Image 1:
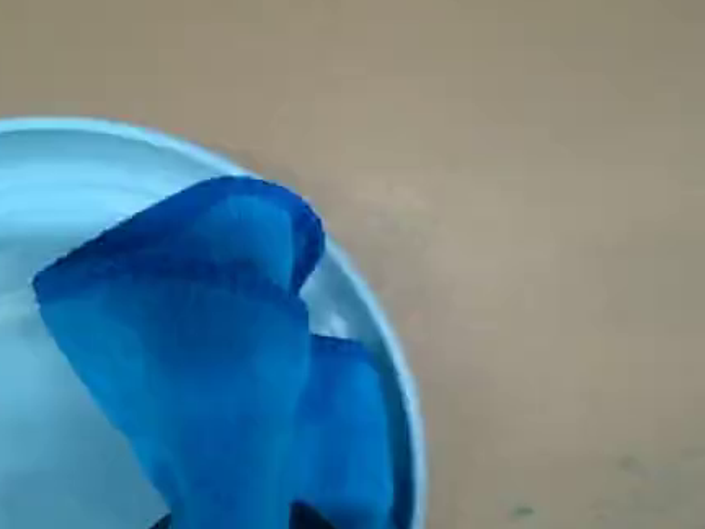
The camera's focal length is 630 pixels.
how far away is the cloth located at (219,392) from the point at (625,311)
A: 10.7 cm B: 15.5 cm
B
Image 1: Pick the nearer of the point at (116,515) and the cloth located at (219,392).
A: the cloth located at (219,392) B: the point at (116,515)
A
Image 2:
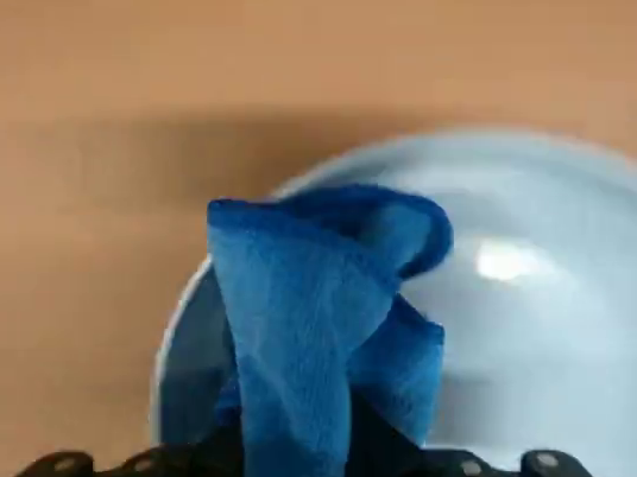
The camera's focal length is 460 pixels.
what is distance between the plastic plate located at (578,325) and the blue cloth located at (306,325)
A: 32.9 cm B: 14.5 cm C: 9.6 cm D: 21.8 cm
C
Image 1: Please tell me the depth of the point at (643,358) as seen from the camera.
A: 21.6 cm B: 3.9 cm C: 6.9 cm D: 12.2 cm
A
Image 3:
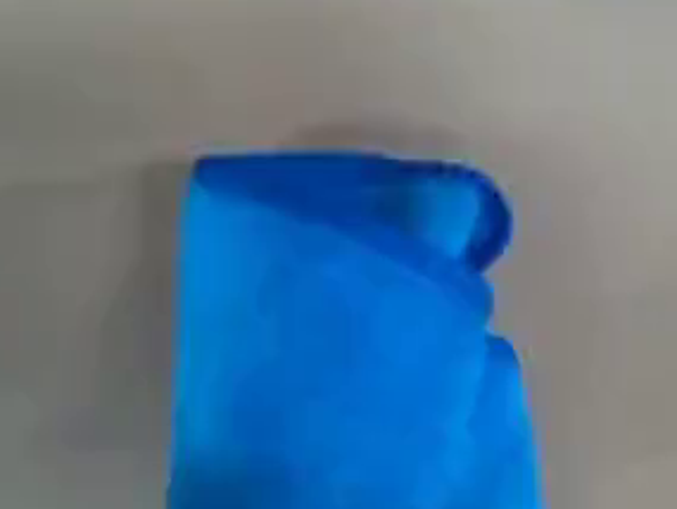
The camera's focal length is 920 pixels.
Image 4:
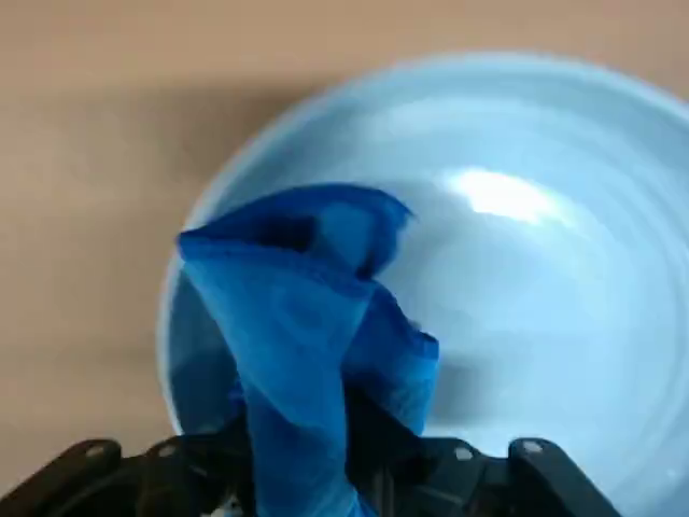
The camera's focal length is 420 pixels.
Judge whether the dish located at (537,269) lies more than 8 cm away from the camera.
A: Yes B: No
A
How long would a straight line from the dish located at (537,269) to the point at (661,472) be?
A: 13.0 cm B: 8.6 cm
B
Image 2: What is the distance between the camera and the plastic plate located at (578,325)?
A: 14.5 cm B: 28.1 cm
A
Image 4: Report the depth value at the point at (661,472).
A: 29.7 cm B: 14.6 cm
B
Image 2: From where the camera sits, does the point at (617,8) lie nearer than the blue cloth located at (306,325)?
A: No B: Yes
A
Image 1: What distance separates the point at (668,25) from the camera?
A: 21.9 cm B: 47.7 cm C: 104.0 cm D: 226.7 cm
A
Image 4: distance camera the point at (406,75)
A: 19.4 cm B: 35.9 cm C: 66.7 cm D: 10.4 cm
D
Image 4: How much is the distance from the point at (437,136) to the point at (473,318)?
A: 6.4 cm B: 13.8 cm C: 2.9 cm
A
